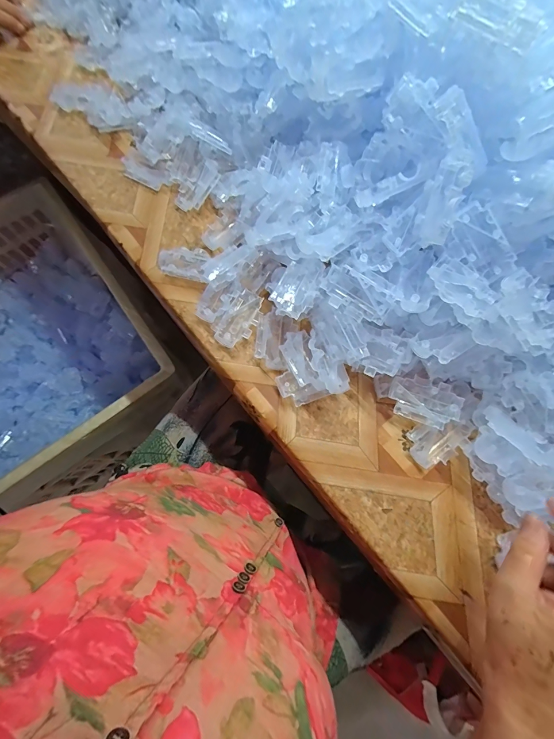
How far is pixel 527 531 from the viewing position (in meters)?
0.244

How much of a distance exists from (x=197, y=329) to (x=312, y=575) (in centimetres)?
34.5

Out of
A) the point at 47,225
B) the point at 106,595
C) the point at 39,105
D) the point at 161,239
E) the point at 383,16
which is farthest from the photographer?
the point at 47,225

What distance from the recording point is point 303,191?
1.026 feet

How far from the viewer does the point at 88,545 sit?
9.04 inches

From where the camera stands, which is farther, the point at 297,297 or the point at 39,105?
the point at 39,105

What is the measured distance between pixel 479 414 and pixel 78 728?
14.30 inches

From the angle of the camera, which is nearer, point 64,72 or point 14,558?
point 14,558

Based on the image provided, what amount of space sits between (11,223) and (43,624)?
0.936 m

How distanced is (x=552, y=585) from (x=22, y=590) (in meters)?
0.363

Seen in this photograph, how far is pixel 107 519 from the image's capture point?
0.249 metres

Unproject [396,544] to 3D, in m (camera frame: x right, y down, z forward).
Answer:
(0.114, 0.167, 0.308)

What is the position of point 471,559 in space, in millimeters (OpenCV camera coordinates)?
(184, 180, 306)

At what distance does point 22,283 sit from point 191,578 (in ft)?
3.132

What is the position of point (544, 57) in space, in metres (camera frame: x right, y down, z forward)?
(0.206, -0.240, 0.248)

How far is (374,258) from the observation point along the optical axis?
1.045 ft

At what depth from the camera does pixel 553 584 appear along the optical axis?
9.47 inches

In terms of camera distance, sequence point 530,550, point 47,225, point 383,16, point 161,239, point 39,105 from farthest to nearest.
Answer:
point 47,225, point 39,105, point 161,239, point 383,16, point 530,550

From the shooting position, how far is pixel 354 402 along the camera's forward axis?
1.147 feet

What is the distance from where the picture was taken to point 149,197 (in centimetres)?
41.8

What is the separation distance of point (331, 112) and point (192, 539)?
425mm

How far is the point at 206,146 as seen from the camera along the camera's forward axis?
0.404m

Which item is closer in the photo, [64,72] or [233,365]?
[233,365]
